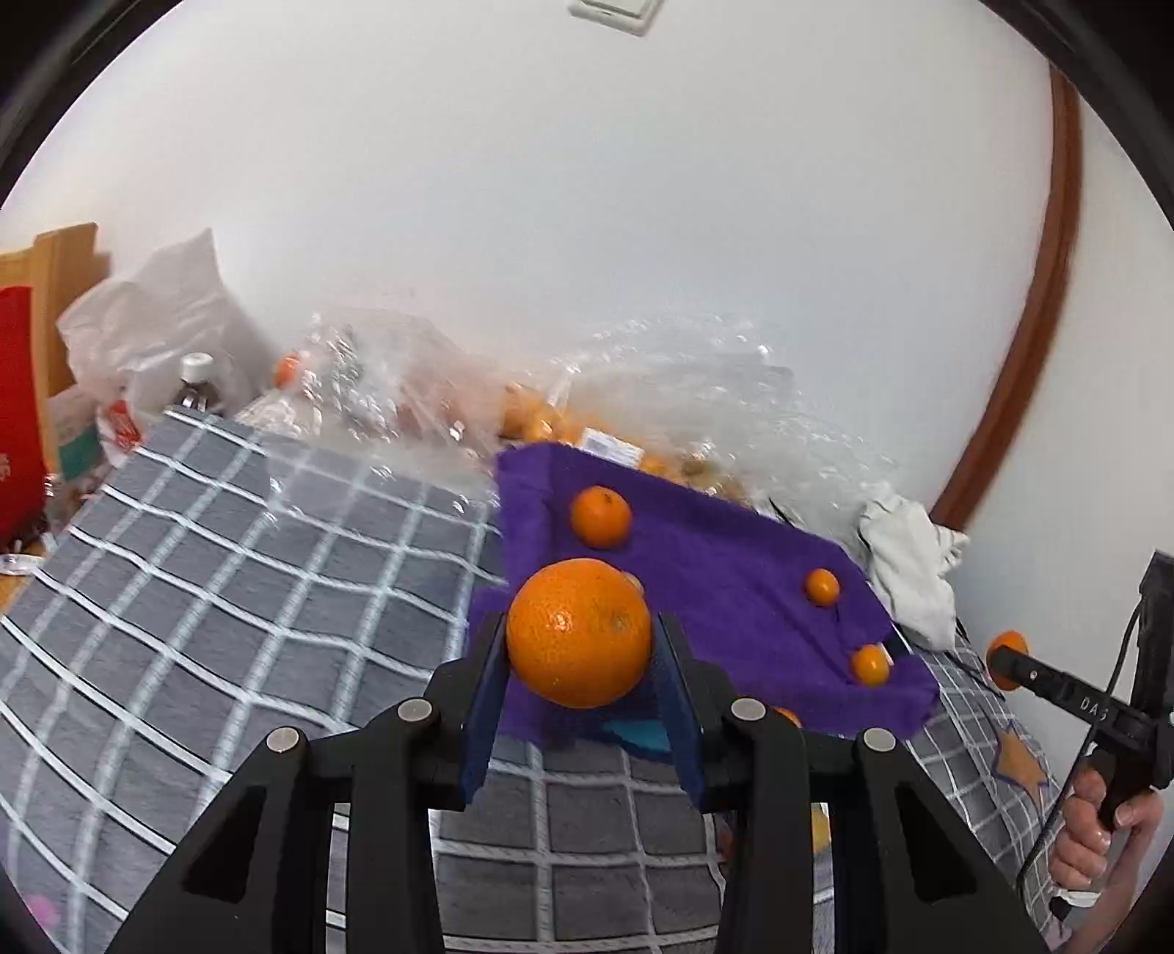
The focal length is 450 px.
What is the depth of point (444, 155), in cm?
34.7
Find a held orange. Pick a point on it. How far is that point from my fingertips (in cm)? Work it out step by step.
Where the fingertips would meet: at (579, 626), depth: about 13.1 cm
Held orange: at (580, 634), depth: about 10.5 cm
Ahead = object depth - fingertip depth = 10.5 - 13.1 = -2.6 cm
Right of the fingertips: about 0.0 cm
Down from the fingertips: about -0.5 cm
Total distance = sqrt(ahead^2 + right^2 + down^2) = sqrt((-2.6)^2 + 0.0^2 + (-0.5)^2) = 2.6 cm
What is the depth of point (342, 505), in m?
0.249
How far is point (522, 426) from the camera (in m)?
0.423
